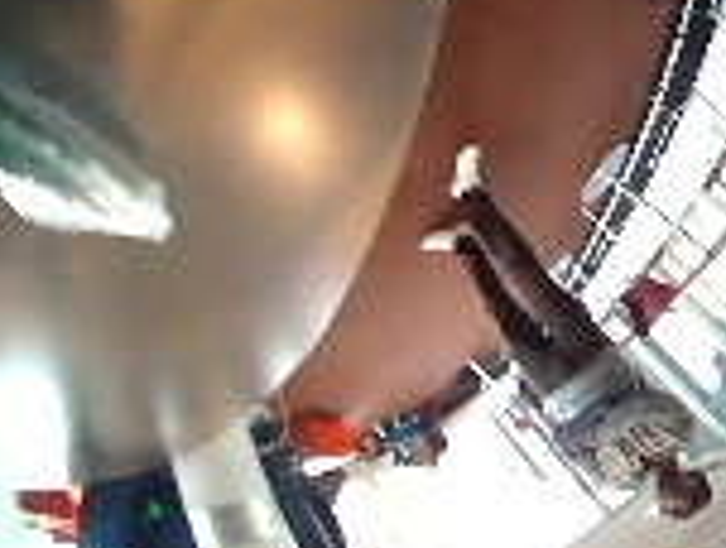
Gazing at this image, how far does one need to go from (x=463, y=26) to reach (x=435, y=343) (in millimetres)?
2741

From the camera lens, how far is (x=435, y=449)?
5050mm

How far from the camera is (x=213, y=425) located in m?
0.257

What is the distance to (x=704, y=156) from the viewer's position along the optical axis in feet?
6.990

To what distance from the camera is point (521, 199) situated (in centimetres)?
205.3

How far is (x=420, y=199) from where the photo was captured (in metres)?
1.541

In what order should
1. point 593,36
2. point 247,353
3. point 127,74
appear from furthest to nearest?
point 593,36 > point 247,353 > point 127,74

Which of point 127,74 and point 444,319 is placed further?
point 444,319

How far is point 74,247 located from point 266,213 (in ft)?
0.202

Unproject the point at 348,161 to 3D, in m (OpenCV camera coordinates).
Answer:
(-0.005, -0.035, 0.111)

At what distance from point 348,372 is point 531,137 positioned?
2055 millimetres

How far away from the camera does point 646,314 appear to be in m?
2.706

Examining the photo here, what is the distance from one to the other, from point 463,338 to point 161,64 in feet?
12.518

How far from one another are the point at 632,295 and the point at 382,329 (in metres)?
2.249

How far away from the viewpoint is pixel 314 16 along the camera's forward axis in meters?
0.069

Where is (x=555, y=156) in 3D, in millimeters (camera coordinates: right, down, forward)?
(1147, -624, 1896)

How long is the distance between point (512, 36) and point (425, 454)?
5198 mm

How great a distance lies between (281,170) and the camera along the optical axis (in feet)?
0.337

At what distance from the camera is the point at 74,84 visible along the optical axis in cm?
5.5

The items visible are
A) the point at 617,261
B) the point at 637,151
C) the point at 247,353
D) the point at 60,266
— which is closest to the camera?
the point at 60,266

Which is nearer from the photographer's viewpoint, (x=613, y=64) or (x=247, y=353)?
(x=247, y=353)

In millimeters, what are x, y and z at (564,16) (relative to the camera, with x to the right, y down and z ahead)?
(860, -987, 1085)

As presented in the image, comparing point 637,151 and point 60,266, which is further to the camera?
point 637,151
